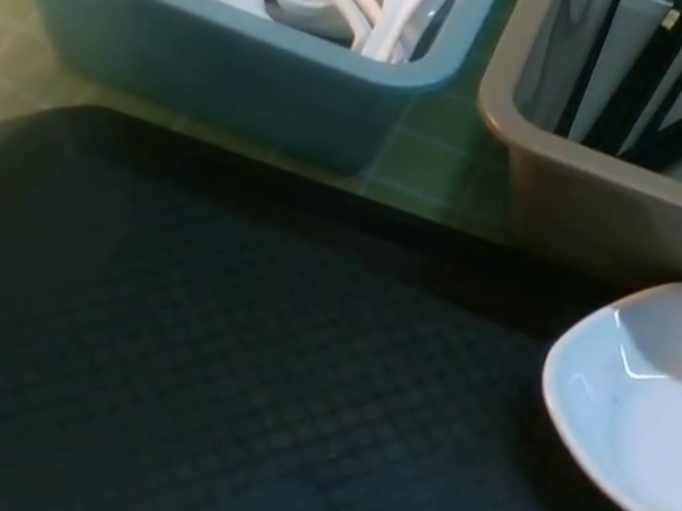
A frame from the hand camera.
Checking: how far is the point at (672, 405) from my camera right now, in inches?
It's about 19.5 in away.

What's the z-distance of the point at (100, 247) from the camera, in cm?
I'd say 52.7 cm.

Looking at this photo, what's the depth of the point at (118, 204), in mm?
Depth: 546 mm.

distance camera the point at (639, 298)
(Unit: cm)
Somewhere near 50.4 cm.

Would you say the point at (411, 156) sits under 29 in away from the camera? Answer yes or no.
yes

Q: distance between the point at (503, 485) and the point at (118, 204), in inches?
~8.5 in

